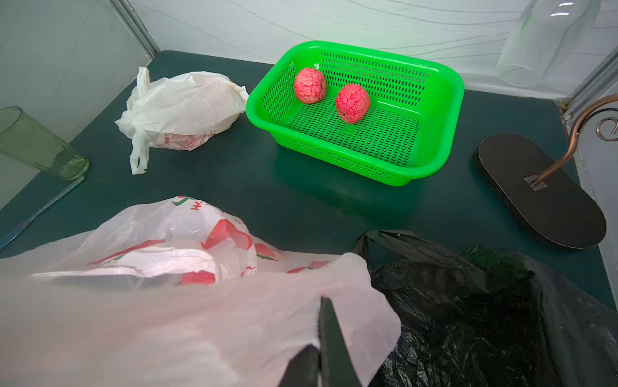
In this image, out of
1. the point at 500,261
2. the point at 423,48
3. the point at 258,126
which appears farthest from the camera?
the point at 423,48

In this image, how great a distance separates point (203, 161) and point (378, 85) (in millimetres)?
437

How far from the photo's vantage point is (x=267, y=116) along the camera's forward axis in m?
0.456

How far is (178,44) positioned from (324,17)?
0.516 m

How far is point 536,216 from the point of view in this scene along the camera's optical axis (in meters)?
0.357

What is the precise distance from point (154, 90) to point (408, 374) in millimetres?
608

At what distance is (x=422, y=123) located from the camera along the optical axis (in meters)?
0.486

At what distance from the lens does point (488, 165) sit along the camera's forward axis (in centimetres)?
41.0

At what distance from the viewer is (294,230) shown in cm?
40.1

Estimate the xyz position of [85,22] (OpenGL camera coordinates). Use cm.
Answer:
(-58.8, 40.5, -55.9)

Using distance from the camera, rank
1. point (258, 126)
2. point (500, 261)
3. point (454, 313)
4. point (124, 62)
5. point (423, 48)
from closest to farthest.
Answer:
1. point (500, 261)
2. point (454, 313)
3. point (258, 126)
4. point (423, 48)
5. point (124, 62)

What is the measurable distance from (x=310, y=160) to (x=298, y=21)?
0.340m

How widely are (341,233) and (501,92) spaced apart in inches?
19.90

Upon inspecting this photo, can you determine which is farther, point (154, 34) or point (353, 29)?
point (154, 34)

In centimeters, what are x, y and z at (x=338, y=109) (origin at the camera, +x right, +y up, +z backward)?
(5.9, 16.4, -47.0)

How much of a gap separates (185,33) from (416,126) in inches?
28.58

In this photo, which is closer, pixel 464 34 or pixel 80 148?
pixel 464 34

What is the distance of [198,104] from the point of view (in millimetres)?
446

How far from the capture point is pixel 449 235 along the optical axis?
14.58 inches

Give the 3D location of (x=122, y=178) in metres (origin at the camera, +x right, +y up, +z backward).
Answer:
(-0.435, 0.026, -0.496)

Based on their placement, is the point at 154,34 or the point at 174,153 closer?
the point at 174,153

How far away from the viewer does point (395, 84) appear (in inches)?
19.01

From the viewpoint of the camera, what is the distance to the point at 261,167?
1.562 feet
